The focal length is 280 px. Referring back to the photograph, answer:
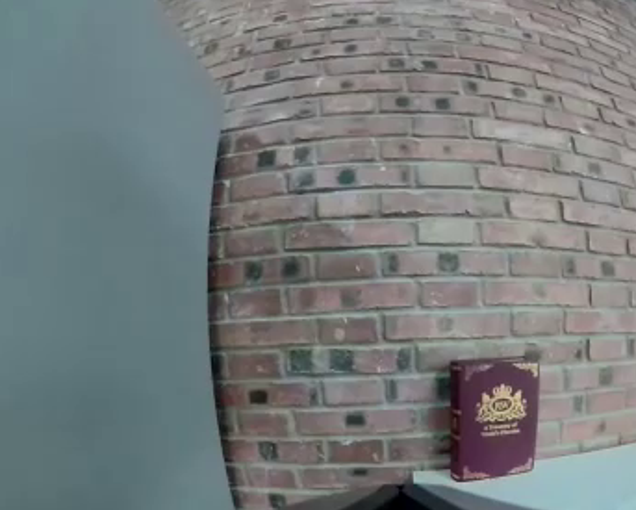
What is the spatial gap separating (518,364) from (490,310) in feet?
0.37

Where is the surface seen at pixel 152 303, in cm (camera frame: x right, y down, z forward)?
(-22.7, 5.4, 37.3)

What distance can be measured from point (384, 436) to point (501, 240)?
437 mm

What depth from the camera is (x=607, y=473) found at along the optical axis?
216 millimetres

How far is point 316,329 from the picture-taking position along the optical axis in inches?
19.80

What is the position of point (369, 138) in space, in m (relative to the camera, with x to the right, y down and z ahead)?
(0.096, -0.239, 0.572)

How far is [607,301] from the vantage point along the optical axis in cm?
38.0

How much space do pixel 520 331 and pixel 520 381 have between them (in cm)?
10.2

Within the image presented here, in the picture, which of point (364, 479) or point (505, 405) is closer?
point (505, 405)

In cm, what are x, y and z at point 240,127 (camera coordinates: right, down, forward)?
(-17.7, -28.8, 65.1)

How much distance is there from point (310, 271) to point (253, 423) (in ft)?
1.04

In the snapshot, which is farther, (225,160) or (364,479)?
(225,160)

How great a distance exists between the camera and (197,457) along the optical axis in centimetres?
36.3

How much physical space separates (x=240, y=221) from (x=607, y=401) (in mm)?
859

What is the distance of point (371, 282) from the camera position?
49.9cm

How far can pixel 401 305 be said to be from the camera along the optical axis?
478 mm

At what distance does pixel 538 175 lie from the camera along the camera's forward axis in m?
0.48

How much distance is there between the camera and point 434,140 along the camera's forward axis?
0.54 meters

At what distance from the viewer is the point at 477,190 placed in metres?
0.50

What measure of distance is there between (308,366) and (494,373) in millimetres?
332
